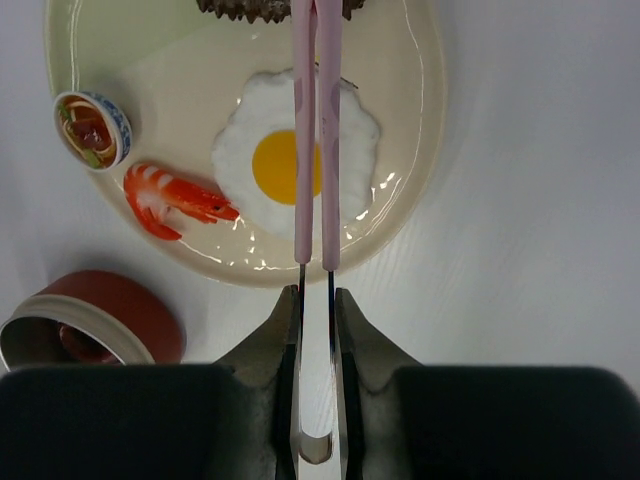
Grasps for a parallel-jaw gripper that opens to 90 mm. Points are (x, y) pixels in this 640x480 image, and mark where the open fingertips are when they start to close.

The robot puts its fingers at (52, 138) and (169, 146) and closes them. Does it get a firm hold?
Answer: Yes

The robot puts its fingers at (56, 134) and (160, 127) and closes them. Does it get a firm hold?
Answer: Yes

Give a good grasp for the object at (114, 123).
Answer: [[76, 66], [131, 181]]

